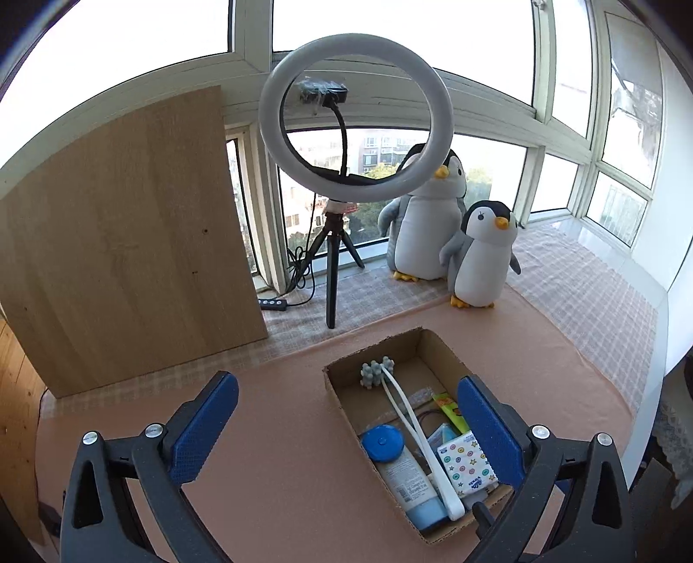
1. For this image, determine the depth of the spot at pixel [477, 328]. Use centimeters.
46.6 cm
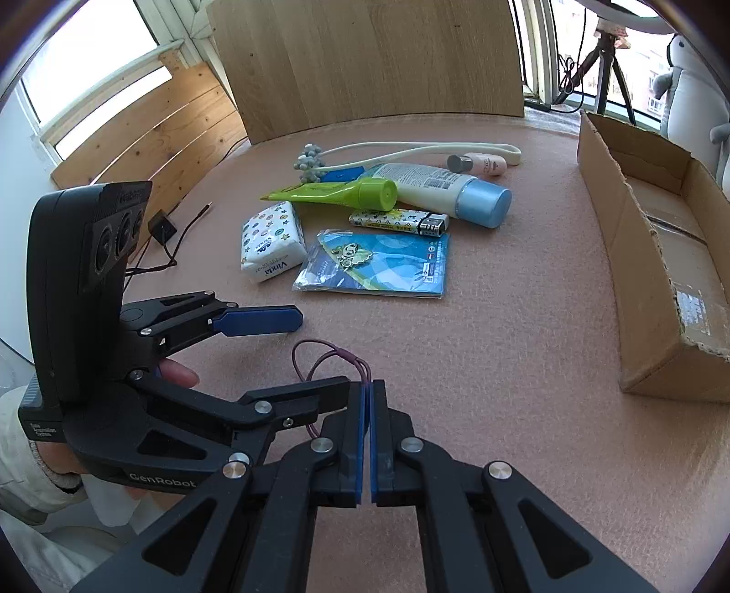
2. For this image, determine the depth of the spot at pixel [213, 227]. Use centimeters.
33.1 cm
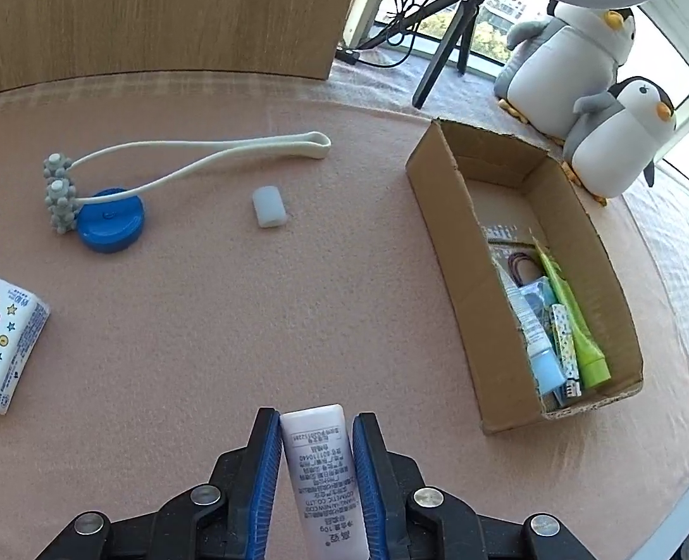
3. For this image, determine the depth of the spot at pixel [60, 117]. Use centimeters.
27.7 cm
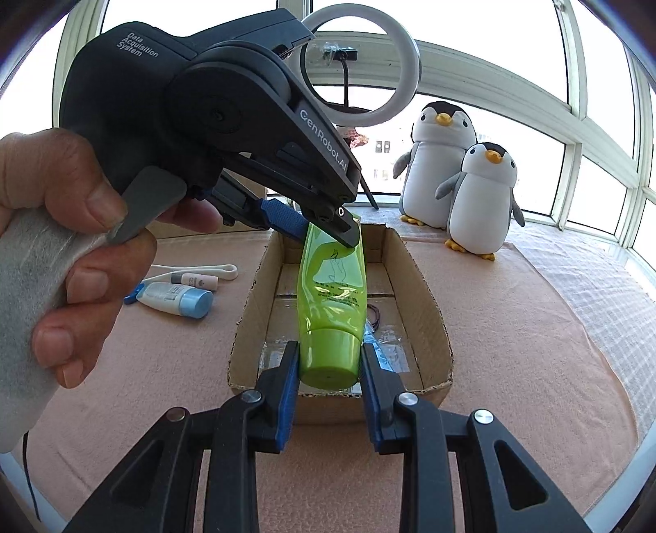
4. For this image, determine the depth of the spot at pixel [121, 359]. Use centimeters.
22.9 cm
